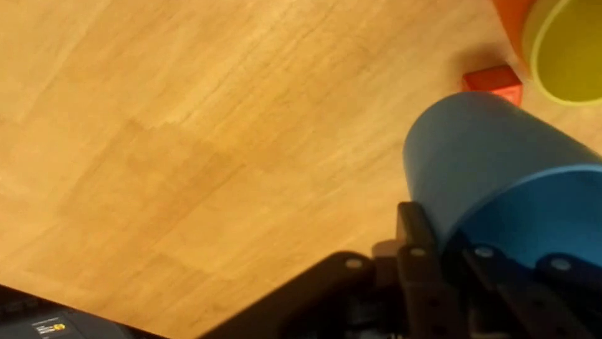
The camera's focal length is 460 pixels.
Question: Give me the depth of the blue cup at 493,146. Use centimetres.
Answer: 14.8 cm

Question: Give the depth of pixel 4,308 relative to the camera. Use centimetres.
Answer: 139.3 cm

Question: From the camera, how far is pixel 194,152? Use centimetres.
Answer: 39.4 cm

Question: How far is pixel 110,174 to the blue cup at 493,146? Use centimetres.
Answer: 34.4 cm

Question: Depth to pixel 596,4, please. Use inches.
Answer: 10.4 in

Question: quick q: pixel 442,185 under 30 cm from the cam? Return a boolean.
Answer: true

